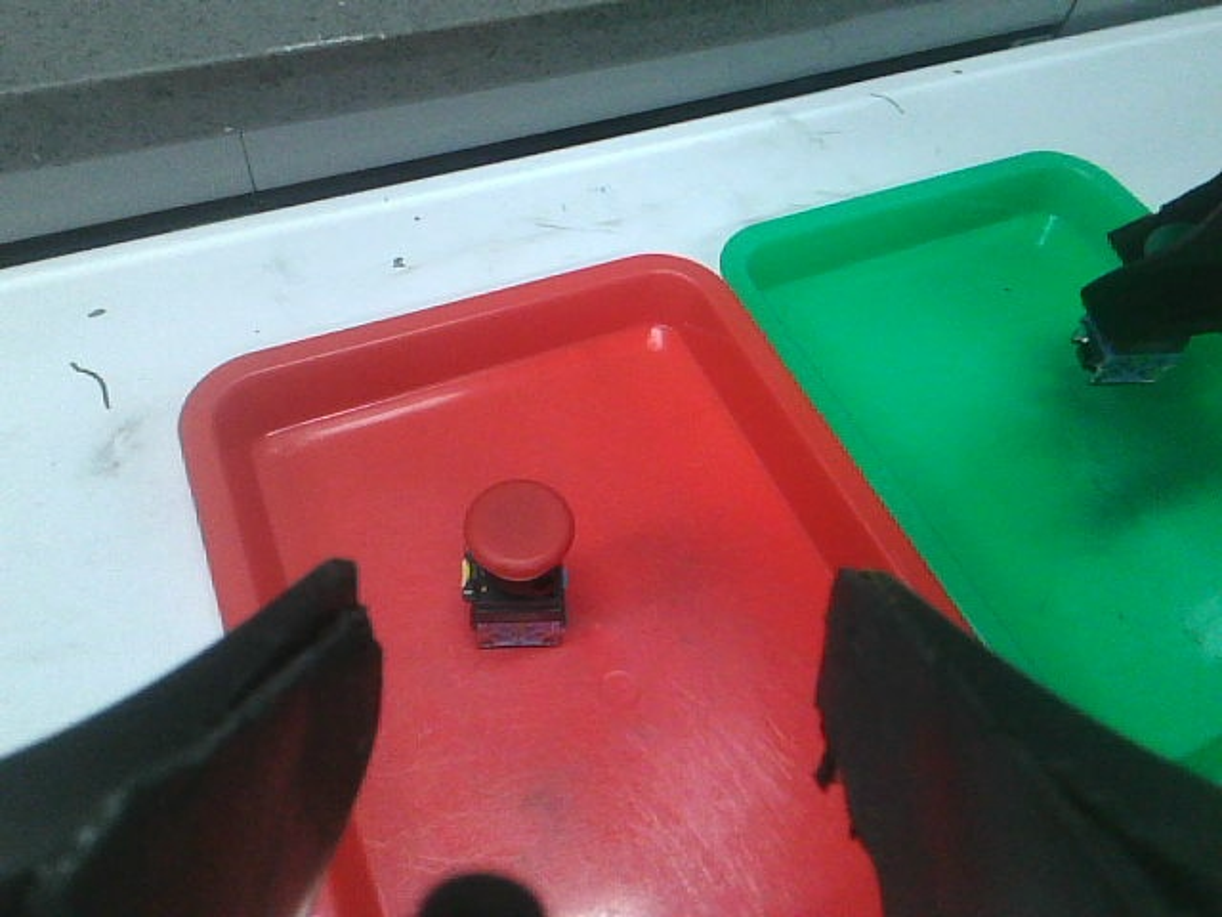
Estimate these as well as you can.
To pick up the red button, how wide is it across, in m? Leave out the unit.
0.037
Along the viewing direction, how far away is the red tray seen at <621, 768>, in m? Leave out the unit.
0.350
